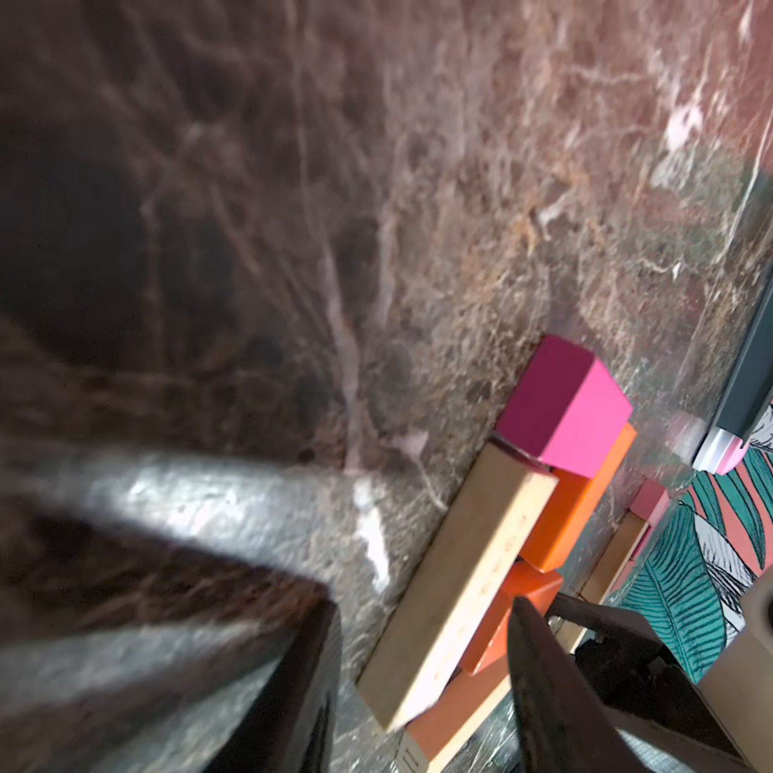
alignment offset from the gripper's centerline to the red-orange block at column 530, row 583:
right by 4.1 centimetres; down by 4.7 centimetres
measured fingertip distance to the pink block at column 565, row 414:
5.6 centimetres
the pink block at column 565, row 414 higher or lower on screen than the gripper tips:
higher
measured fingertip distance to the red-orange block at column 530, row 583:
7.8 centimetres
